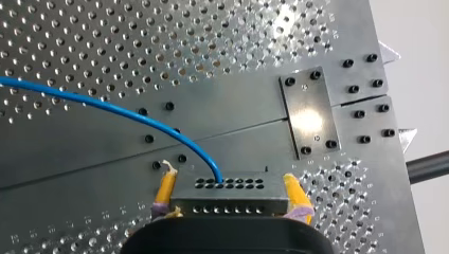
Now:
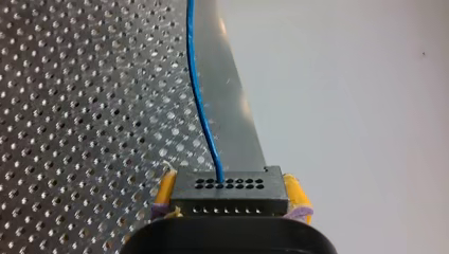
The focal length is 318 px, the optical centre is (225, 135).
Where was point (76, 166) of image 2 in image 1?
out of view
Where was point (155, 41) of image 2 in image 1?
out of view
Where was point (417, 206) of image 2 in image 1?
out of view
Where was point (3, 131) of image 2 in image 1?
out of view
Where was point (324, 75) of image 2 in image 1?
out of view
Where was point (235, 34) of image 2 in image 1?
out of view
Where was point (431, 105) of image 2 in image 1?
out of view
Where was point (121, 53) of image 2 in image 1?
out of view
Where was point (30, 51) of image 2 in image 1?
out of view
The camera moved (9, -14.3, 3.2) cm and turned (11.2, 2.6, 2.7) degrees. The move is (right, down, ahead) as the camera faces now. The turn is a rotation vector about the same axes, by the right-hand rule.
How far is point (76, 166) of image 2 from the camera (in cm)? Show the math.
Same point in image 1: out of view, so can't triangulate
Depth by eye ≈ 35.3 cm
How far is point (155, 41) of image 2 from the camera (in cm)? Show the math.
Same point in image 1: out of view, so can't triangulate
Depth by eye ≈ 38.8 cm
